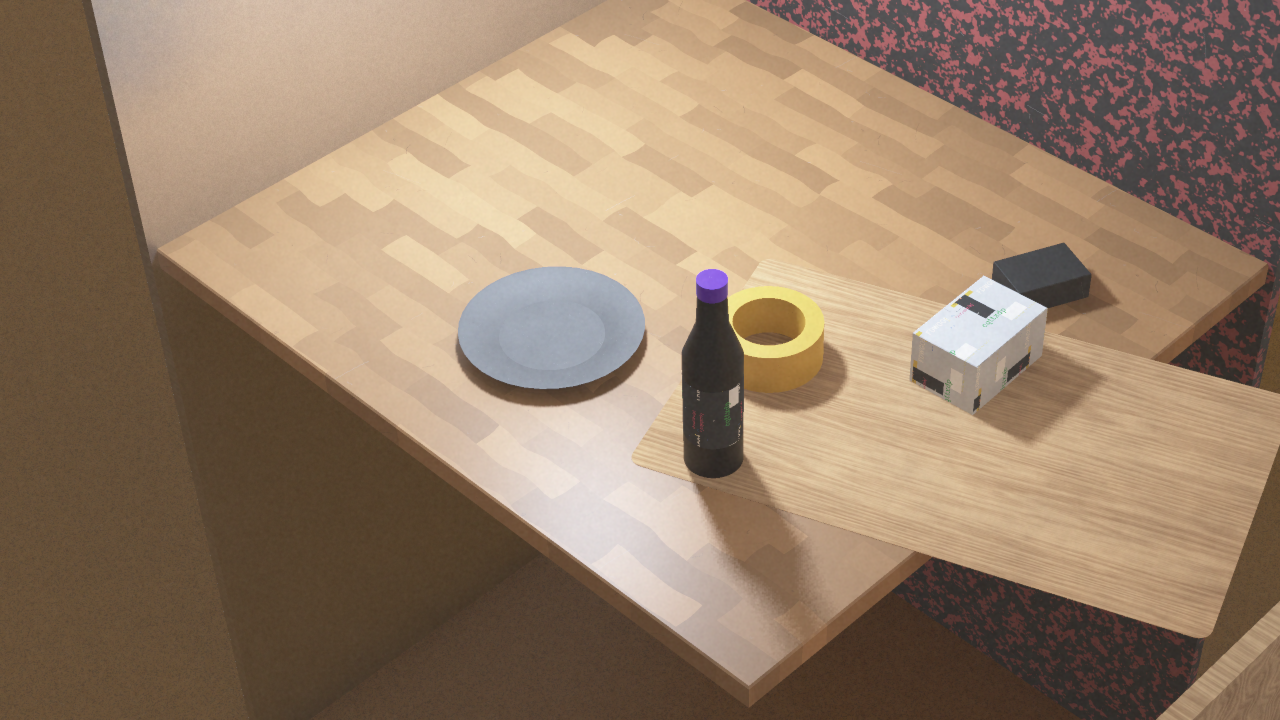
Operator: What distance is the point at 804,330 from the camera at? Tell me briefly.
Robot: Around 2.24 m.
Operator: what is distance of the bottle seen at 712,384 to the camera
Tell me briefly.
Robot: I'd estimate 2.07 m.
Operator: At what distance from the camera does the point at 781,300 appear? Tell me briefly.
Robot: Roughly 2.28 m from the viewpoint.
